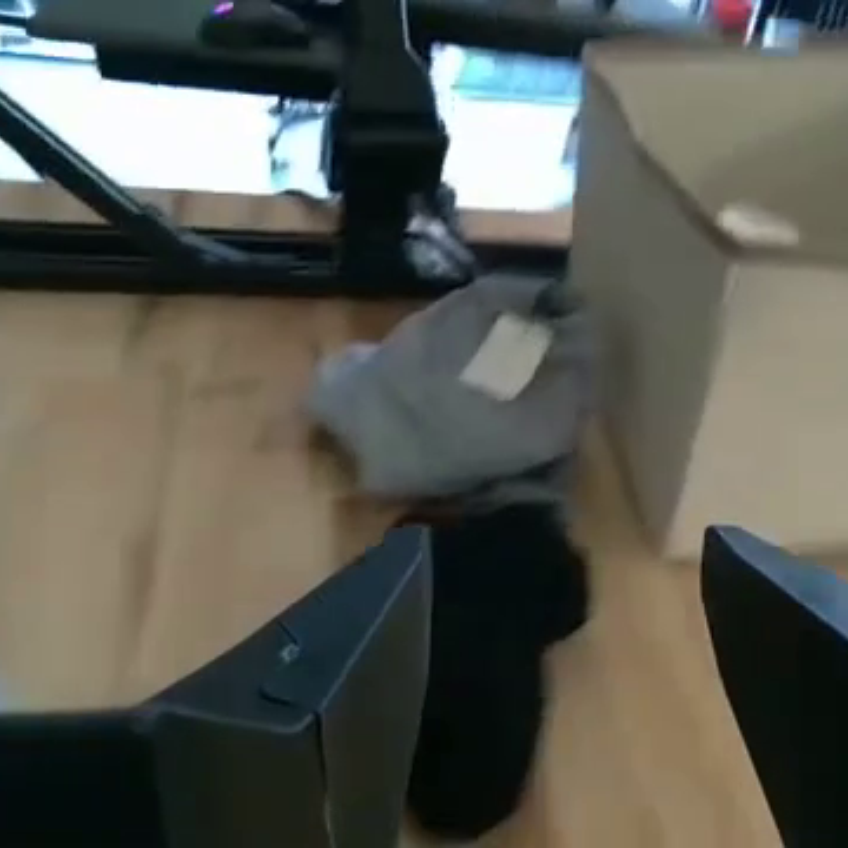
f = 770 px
Seen from the wrist camera, the black garment located at (486, 625) sits off the gripper axis vertically, at fourteen centimetres down.
The forward distance from the fingertips along the gripper's axis to the black garment located at (486, 625) is eighteen centimetres.
Relative to the end effector, the black garment located at (486, 625) falls on the left.
